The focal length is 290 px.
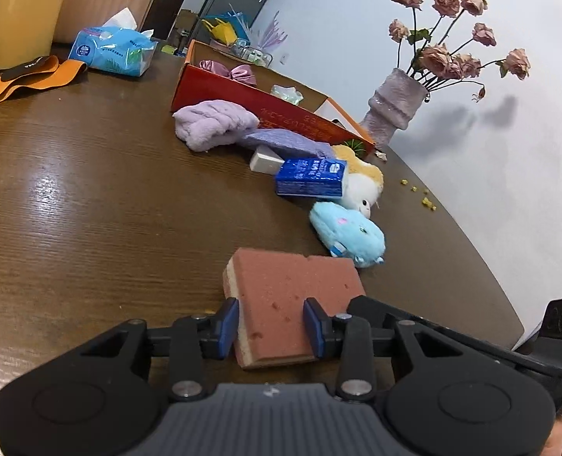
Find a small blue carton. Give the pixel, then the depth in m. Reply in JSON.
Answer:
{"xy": [311, 178], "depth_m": 0.306}

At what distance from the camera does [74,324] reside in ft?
0.411

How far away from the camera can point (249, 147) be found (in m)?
0.355

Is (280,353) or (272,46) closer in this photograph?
(280,353)

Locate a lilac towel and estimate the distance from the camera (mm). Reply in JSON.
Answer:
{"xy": [216, 123], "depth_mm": 298}

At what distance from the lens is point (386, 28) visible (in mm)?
1064

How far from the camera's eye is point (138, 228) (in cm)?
19.7

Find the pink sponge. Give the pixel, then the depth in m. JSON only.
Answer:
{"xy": [289, 300], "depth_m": 0.169}

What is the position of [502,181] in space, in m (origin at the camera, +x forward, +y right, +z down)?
(0.638, 0.629, -0.135)

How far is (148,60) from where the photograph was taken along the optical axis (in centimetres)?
38.8

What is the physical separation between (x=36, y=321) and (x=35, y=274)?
3.2 centimetres

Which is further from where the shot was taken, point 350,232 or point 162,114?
point 162,114

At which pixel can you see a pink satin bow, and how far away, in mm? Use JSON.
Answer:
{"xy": [235, 71], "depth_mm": 488}

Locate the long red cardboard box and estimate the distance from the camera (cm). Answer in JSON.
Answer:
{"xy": [258, 108], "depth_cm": 37.8}

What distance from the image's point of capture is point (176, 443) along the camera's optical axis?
39 mm

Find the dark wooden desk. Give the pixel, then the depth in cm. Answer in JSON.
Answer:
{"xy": [80, 214], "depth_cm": 17.5}

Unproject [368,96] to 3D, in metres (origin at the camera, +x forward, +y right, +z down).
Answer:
(1.146, 0.387, -0.581)

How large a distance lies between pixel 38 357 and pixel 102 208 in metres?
0.124

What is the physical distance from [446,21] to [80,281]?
1299 millimetres

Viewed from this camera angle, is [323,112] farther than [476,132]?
No

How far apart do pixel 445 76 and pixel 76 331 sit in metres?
0.858

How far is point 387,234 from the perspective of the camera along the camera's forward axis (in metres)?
0.410

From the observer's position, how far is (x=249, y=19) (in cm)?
248.2
